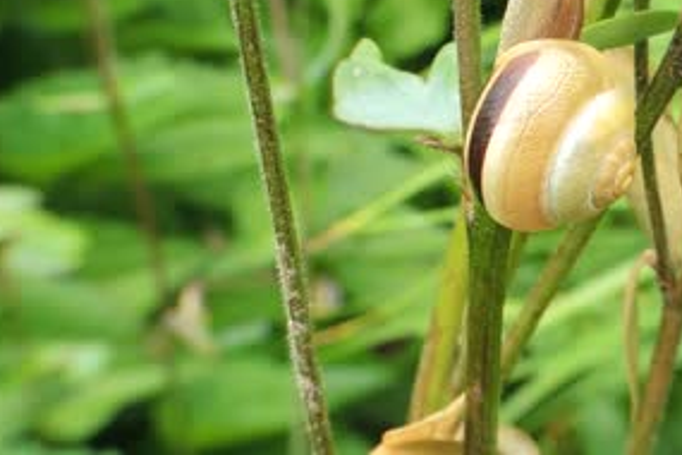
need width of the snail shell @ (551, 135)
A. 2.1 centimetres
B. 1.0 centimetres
A
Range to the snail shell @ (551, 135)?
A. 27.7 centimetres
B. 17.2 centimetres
A
